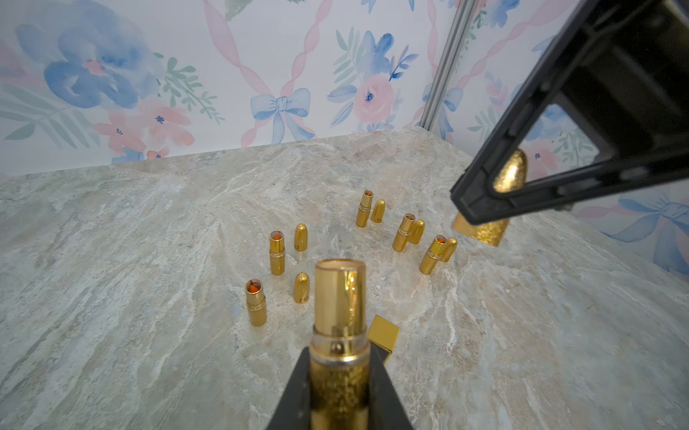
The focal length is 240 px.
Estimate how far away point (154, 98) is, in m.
0.434
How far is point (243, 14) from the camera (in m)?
0.432
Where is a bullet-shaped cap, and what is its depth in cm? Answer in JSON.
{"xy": [300, 238], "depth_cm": 33.8}
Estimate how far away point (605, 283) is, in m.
0.391
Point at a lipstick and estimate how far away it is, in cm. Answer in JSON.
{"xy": [339, 305], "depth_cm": 7.1}
